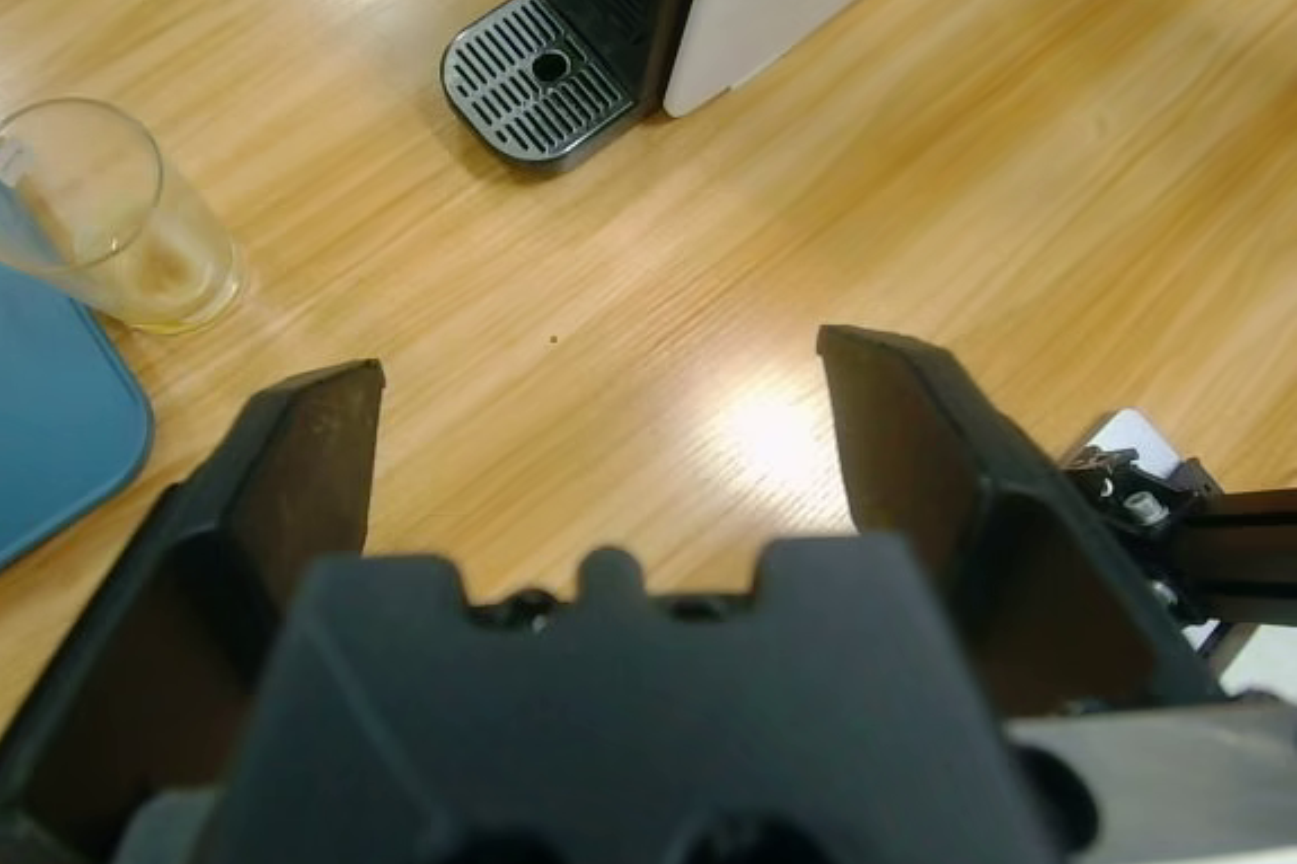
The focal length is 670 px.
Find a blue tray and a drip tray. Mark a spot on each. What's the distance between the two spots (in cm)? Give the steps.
Blue tray: at (1, 416), depth ~ 30.6 cm
Drip tray: at (533, 89), depth ~ 33.9 cm
Offset in the image plane ~ 29.4 cm
Depth offset = 33.9 - 30.6 = 3.3 cm
Distance = sqrt(offset in the image plane**2 + depth offset**2) = sqrt(29.4**2 + 3.3**2) = 29.6 cm
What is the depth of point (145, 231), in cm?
24.7
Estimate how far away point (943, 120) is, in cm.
38.4
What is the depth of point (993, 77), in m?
0.393
